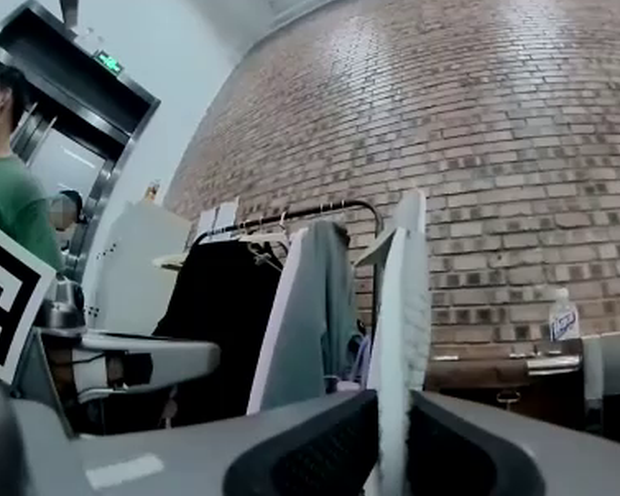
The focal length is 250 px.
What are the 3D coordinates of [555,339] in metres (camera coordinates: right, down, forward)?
(0.485, 0.190, 0.321)

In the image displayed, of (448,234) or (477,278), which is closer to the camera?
(477,278)

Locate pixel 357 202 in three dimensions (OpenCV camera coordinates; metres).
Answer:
(0.146, -0.145, 0.774)

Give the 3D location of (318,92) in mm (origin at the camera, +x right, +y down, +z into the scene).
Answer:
(3, -1092, 1651)

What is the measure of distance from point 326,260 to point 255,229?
0.56m

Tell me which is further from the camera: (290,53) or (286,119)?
(290,53)

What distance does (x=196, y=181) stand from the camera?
221.2 cm

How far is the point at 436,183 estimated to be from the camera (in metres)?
0.86

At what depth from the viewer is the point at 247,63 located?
10.571 feet

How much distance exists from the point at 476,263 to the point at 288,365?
2.090ft

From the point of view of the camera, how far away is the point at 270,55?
2.80 m

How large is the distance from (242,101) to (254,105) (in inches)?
15.48

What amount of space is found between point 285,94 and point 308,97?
355 mm

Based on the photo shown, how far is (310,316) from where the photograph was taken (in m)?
0.45

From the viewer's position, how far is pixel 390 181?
3.247 ft

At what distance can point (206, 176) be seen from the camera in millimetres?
2115

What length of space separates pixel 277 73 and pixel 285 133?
1216 millimetres

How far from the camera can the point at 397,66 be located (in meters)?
1.31

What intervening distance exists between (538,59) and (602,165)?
2.519 ft

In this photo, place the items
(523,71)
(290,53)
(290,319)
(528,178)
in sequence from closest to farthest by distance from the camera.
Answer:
(290,319) → (528,178) → (523,71) → (290,53)

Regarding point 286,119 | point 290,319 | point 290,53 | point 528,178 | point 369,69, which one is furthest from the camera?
point 290,53

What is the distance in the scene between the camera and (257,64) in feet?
9.43

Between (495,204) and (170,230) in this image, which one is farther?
(170,230)
